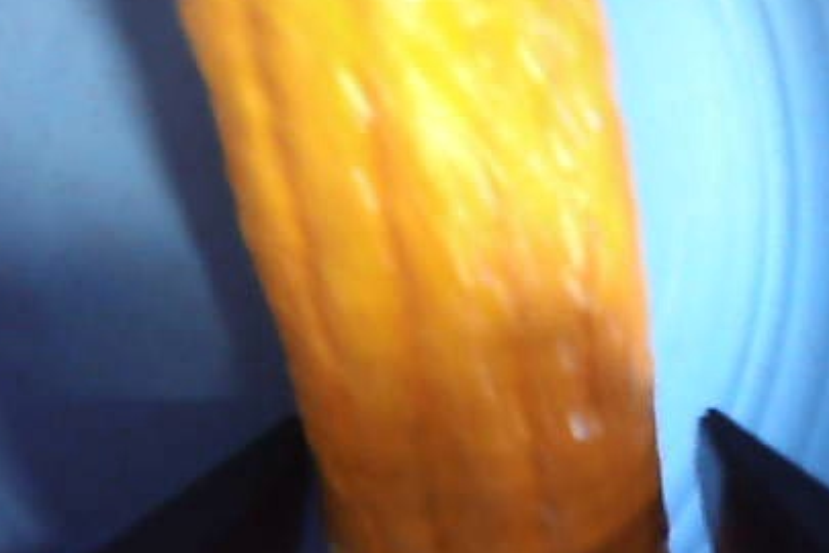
Query: State whether the plate at [62, 343] appears left or right of the gripper.
Result: To line up with the plate at [62, 343], the gripper must shift left.
Query: Determine, in the wrist camera frame, whether the TCP must shift up or down to point straight at the plate at [62, 343].
Result: For the jaws to point directly at the plate at [62, 343], the camera frame direction is up.
Query: How far should the end effector advance along its axis to be level with the plate at [62, 343]?
Result: The approach depth from the fingertips to the plate at [62, 343] is about 0.7 centimetres.
